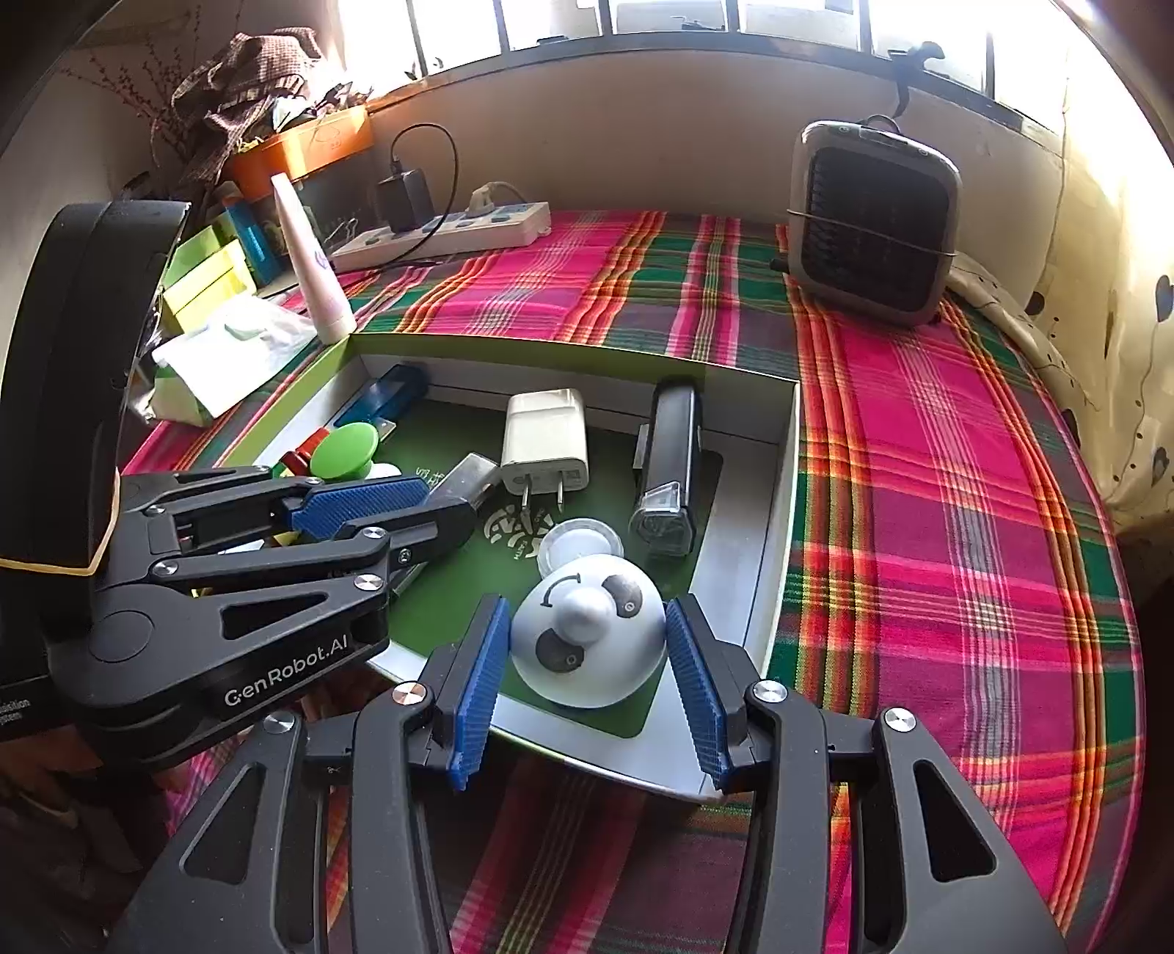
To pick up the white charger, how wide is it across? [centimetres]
I'd estimate 3 cm.
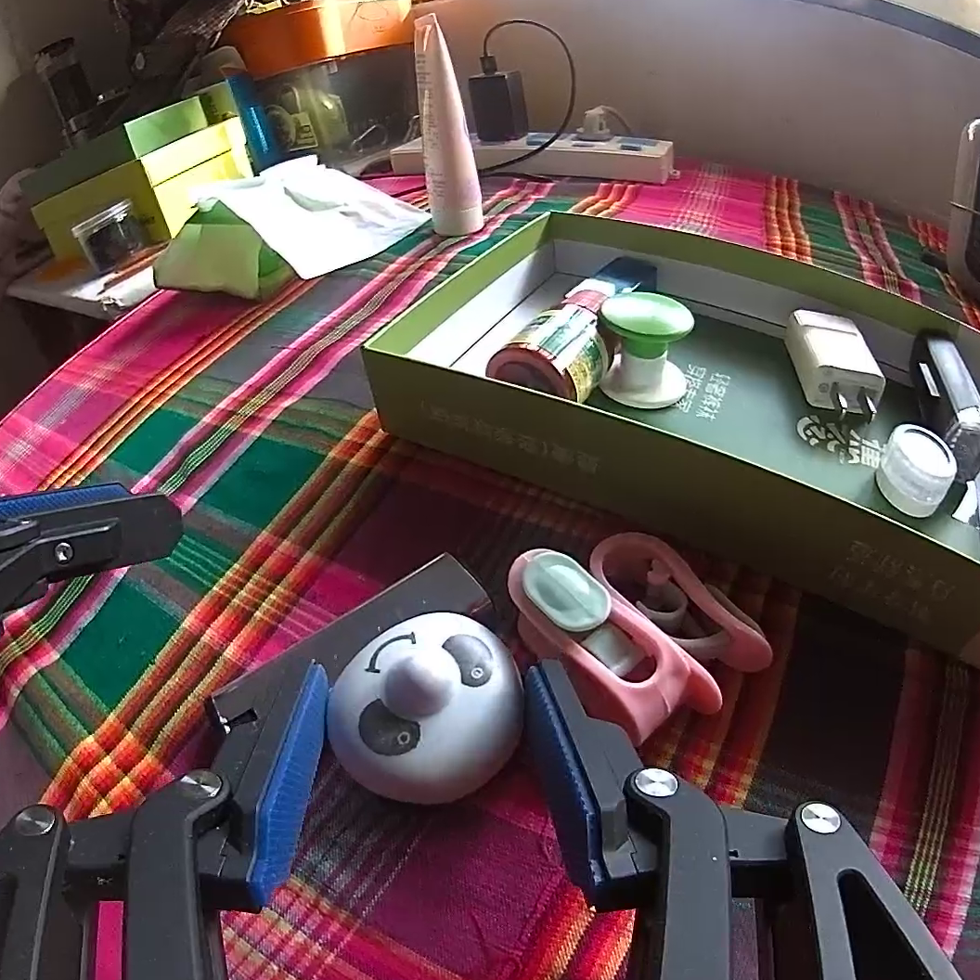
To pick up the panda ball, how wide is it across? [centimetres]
I'd estimate 4 cm.
